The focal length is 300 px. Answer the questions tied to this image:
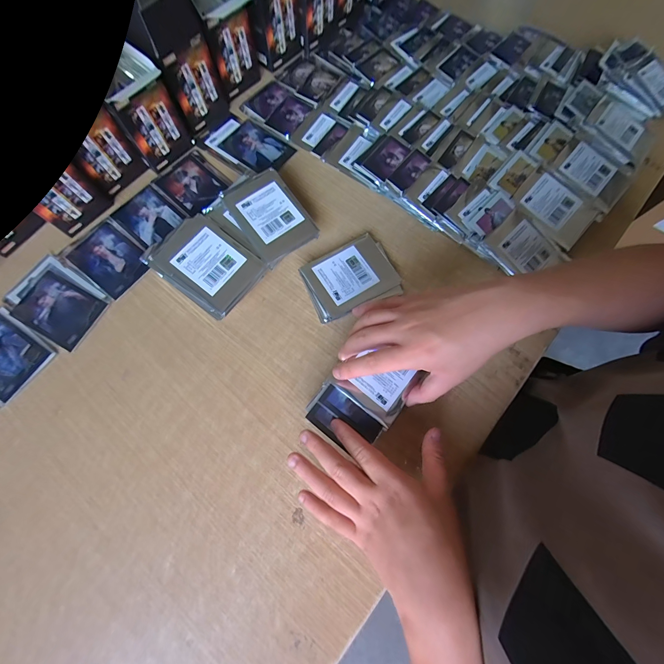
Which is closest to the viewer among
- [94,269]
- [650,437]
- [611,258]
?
[650,437]

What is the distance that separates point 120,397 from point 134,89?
1.161ft

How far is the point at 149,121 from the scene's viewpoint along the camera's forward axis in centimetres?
38.0

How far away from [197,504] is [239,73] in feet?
1.92

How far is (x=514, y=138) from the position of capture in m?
0.45

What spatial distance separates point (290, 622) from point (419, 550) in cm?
16.7

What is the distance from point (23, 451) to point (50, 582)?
0.14 m

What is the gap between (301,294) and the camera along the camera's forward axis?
0.39 m

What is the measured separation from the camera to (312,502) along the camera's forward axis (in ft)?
0.95

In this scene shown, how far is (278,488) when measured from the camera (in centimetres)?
32.6

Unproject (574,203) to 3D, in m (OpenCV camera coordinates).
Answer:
(0.328, -0.173, 0.409)

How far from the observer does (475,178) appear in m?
0.42

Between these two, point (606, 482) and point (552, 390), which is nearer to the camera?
point (606, 482)

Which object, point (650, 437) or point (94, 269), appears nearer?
point (650, 437)

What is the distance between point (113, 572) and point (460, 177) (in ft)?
2.03

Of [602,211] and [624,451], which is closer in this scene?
[624,451]

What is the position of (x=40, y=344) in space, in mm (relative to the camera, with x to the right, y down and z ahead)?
(-348, 15, 361)

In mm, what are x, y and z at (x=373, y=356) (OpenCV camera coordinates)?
(37, 22, 274)

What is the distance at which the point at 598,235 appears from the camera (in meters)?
0.41

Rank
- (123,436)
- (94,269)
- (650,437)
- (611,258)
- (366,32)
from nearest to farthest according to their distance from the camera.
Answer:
(650,437) → (611,258) → (123,436) → (94,269) → (366,32)

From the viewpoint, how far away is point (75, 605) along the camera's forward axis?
29.2 centimetres

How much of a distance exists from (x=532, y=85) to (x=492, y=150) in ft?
0.52

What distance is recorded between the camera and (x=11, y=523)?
31.2 centimetres
